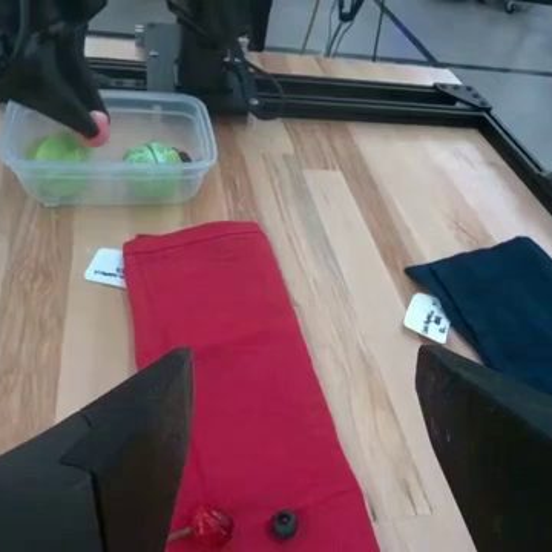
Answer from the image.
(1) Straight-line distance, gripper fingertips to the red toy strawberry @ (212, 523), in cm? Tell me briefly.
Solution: 17.9 cm away.
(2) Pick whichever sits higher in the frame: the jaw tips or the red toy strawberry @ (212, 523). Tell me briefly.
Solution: In the frame, the jaw tips appear higher than the red toy strawberry @ (212, 523).
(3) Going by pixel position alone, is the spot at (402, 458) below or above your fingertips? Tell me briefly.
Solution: In the image, the spot at (402, 458) is below the fingertips.
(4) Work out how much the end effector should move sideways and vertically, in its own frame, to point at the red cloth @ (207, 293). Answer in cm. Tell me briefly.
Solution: Move 4.9 cm to the left and 8.5 cm down.
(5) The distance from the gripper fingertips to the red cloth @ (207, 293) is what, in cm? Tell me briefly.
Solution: 26.7 cm from the fingertips.
